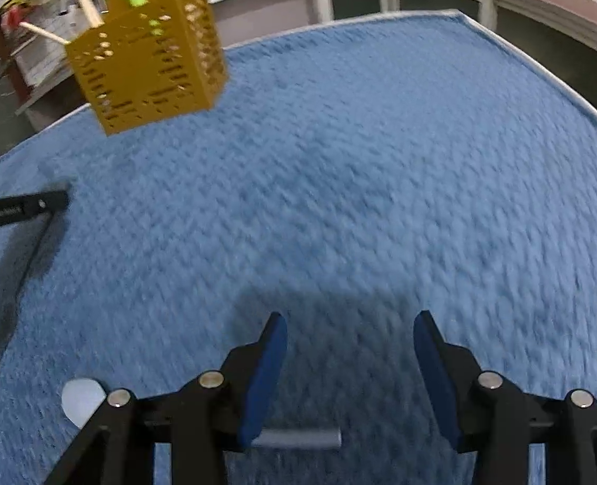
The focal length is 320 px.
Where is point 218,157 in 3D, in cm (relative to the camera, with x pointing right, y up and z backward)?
(-6.4, 6.5, -24.3)

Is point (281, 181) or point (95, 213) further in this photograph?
point (95, 213)

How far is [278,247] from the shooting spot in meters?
0.183

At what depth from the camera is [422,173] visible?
7.66 inches

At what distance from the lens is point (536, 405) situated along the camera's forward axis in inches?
2.36

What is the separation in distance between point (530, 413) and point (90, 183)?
355 millimetres

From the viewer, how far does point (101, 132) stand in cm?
33.6

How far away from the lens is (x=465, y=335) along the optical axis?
13.2 cm

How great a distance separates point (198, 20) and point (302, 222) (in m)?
0.229

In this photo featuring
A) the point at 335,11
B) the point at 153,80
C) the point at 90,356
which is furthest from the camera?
the point at 335,11

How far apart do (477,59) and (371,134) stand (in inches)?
7.87

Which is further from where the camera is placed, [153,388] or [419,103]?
[419,103]

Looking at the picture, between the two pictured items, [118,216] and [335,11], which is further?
[335,11]

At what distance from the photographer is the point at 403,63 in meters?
0.291

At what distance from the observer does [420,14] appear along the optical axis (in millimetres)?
377

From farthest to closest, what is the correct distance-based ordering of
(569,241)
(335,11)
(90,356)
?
1. (335,11)
2. (90,356)
3. (569,241)

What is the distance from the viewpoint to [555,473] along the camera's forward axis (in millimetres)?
42

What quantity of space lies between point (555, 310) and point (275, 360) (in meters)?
0.140

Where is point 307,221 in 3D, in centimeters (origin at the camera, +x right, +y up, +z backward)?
(0.5, 1.2, -19.0)

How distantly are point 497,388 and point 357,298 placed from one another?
9.4 centimetres

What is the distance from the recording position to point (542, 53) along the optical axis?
0.574m

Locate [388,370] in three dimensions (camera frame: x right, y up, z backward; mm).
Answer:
(38, -57, -131)

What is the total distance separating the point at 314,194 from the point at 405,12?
0.401 m
